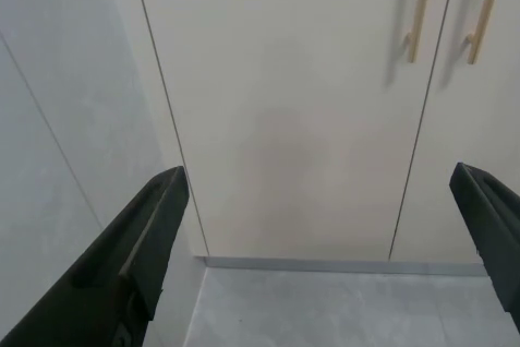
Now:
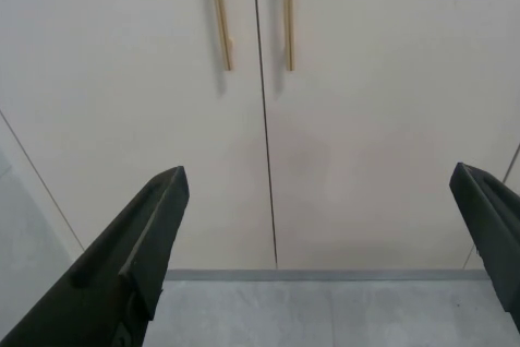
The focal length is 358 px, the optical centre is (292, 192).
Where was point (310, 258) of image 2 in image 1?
[423, 250]
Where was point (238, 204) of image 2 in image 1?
[371, 196]
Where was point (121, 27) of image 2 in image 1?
[315, 23]
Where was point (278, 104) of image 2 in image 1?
[440, 99]
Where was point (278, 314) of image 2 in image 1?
[383, 306]
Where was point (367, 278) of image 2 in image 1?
[463, 273]
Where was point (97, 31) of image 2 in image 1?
[291, 26]
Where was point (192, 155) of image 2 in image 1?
[343, 147]
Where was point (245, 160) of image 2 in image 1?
[392, 154]
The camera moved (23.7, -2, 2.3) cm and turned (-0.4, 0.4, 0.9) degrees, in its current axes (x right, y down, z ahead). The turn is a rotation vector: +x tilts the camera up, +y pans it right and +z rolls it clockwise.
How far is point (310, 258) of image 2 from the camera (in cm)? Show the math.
In image 1: (423, 250)
Lens distortion: small
Corrected for the turn = (423, 250) rotated by (0.4, -0.4, -0.9) degrees = (421, 245)
Parallax in x = 421 - 310 = 111 px
Pixels from centre = 421 - 292 = 129 px
Depth = (focal length × move right - pixels from centre × move ahead) / parallax = (358 × 23.7 - 129 × 2.3) / 111 = (8484.6 - 296.7) / 111 = 8187.9 / 111 = 73.8 cm
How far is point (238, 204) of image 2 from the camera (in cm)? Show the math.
In image 1: (371, 196)
Lens distortion: small
Corrected for the turn = (371, 196) rotated by (0.4, -0.4, -0.9) degrees = (368, 192)
Parallax in x = 368 - 238 = 130 px
Pixels from centre = 368 - 292 = 76 px
Depth = (focal length × move right - pixels from centre × move ahead) / parallax = (358 × 23.7 - 76 × 2.3) / 130 = (8484.6 - 174.8) / 130 = 8309.8 / 130 = 63.9 cm
